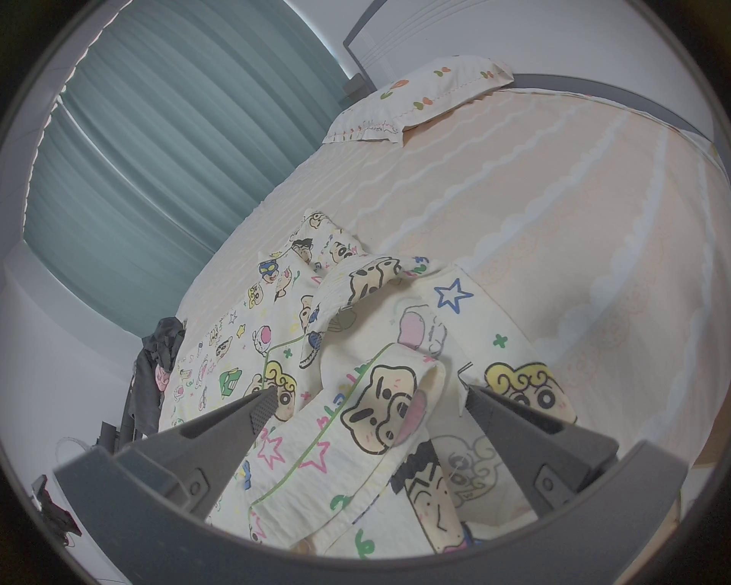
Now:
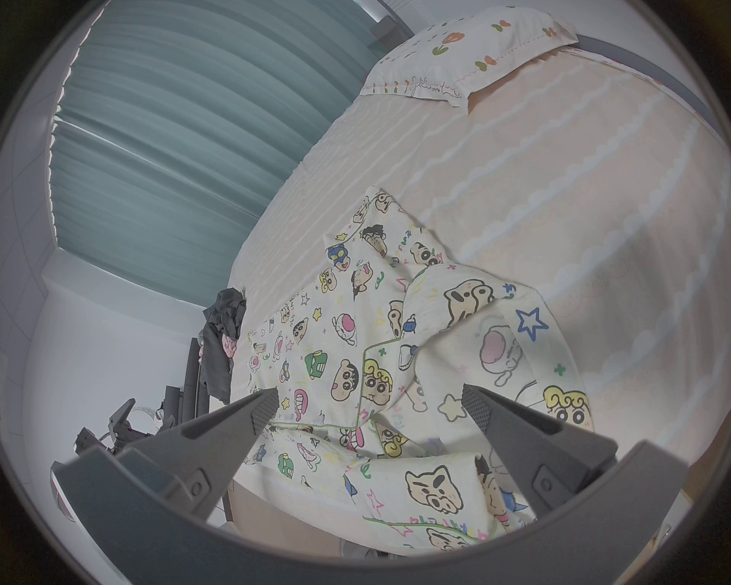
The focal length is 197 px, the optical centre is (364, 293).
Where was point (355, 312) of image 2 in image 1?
[272, 320]
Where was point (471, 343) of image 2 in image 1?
[386, 333]
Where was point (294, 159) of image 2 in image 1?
[256, 200]
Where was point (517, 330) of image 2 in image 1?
[437, 306]
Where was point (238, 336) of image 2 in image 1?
[172, 368]
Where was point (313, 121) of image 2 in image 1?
[281, 167]
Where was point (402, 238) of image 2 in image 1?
[325, 243]
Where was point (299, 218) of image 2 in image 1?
[247, 247]
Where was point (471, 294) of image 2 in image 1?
[375, 267]
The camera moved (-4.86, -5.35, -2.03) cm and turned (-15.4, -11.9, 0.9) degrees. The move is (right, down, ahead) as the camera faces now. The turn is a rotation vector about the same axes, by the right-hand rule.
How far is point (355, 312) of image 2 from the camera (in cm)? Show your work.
Same point in image 1: (272, 320)
Lens distortion: small
With the camera's turn undone = (272, 320) rotated by (15.4, 11.9, -0.9) degrees = (318, 268)
Disparity in y = 268 - 312 = -44 px
Pixels from centre = 268 - 293 = -25 px
Depth = (focal length × move down - pixels from centre × move ahead) / disparity = (197 × (-5.35) - (-25) × (-2.03)) / (-44) = (-1053.95 - 50.75) / (-44) = -1104.7 / (-44) = 25.1 cm
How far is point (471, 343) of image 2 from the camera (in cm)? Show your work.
Same point in image 1: (386, 333)
Lens distortion: too large to triangulate
Depth by eye ≈ 15.7 cm
